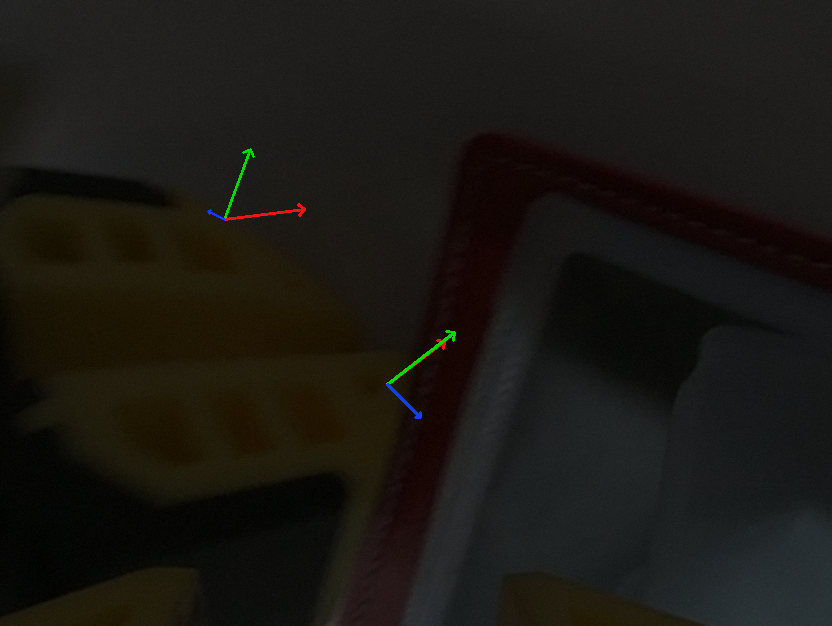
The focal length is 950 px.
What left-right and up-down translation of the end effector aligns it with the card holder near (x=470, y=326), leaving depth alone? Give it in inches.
right: 0.7 inches, up: 0.0 inches
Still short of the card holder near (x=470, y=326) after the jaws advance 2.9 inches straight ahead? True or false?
false
